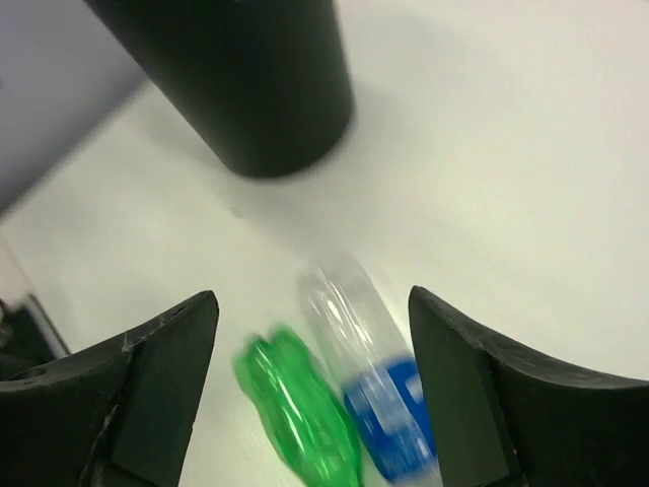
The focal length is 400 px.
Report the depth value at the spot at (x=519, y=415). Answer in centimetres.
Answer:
6.4 centimetres
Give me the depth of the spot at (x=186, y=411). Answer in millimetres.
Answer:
117 millimetres
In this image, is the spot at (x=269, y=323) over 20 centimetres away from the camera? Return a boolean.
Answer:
true
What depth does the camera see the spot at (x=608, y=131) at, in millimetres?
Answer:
370 millimetres
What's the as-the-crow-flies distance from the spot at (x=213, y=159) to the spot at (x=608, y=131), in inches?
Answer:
16.1 inches
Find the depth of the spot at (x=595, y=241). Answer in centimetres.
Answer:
33.3 centimetres
